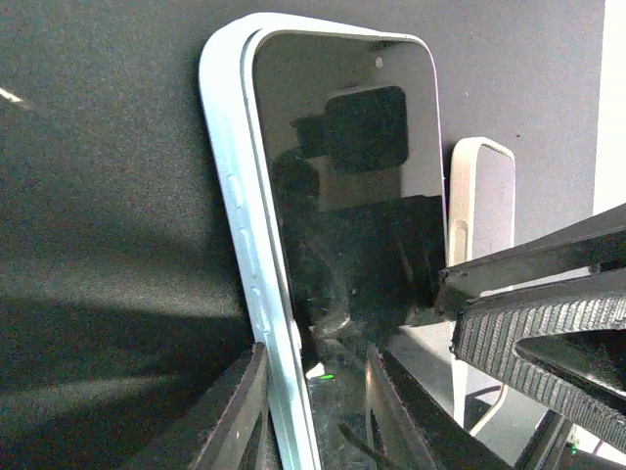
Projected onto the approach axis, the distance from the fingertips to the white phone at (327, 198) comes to 2.4 cm.
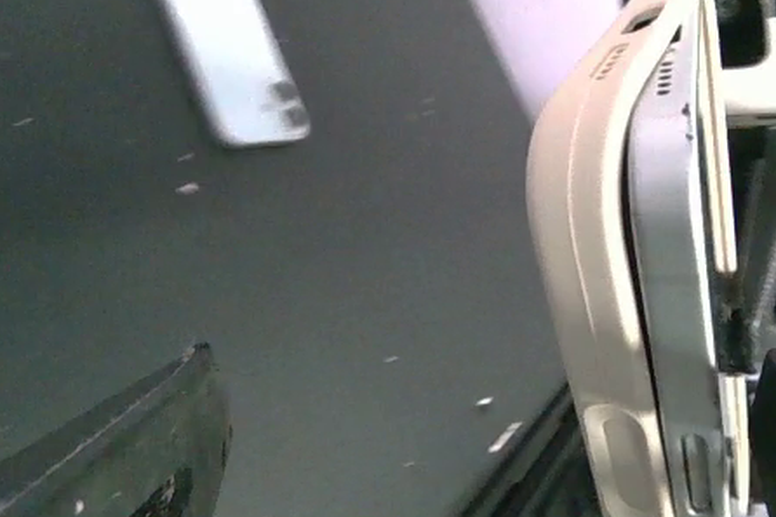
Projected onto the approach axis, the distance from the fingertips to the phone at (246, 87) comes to 30.8 cm.
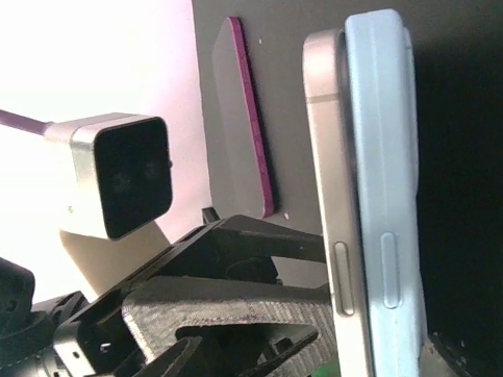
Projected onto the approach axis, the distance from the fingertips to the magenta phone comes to 23.3 cm.
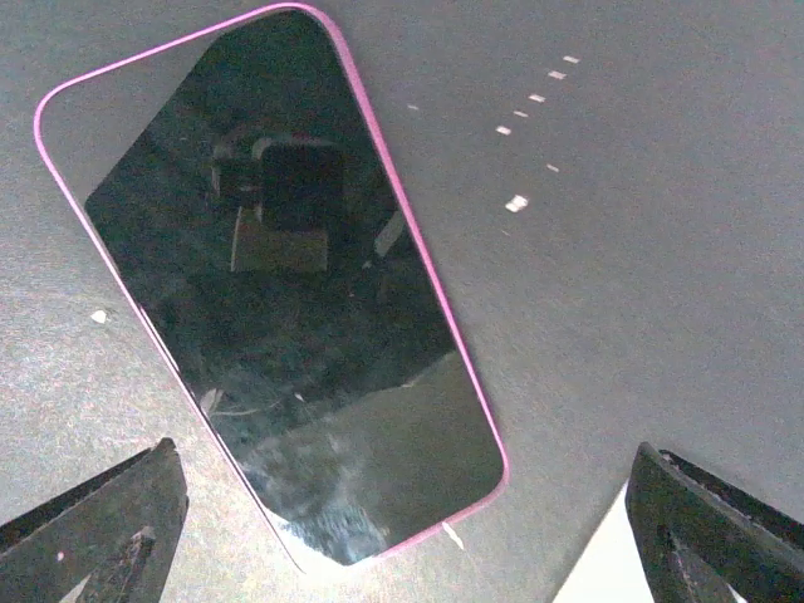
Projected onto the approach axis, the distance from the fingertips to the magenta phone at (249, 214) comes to 5.3 cm.
